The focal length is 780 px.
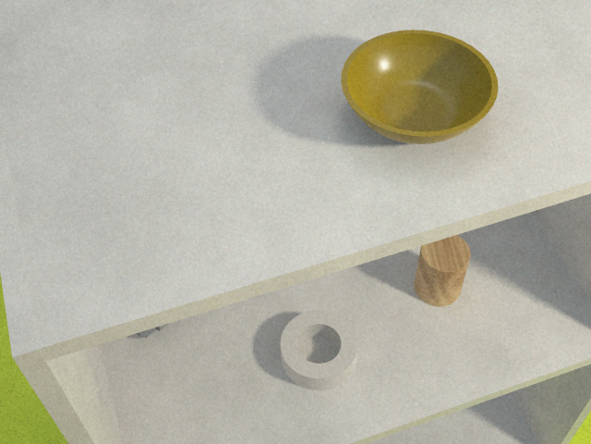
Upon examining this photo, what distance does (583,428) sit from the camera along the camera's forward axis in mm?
783

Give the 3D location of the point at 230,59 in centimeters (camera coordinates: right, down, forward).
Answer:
(-3.6, -9.0, 43.1)

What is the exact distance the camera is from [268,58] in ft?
1.413

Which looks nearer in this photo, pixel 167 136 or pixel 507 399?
pixel 167 136

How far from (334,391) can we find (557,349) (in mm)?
168

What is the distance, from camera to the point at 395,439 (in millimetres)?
769

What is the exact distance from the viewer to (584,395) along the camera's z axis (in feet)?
2.129

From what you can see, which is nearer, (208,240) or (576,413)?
(208,240)

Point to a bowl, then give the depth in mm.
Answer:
[418,85], 409 mm

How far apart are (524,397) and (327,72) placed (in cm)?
47.7

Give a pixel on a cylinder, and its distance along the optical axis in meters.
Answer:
[441,270], 0.558 meters

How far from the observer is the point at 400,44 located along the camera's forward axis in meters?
0.407

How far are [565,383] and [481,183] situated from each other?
37.1 centimetres

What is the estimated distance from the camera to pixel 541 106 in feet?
1.323

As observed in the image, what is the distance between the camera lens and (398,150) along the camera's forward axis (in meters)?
0.387

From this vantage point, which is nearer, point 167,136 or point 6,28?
point 167,136

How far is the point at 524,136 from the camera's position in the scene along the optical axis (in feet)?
1.281

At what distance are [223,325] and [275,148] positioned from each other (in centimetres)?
23.6

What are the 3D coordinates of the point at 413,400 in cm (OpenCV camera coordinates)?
(8.3, 12.6, 55.0)
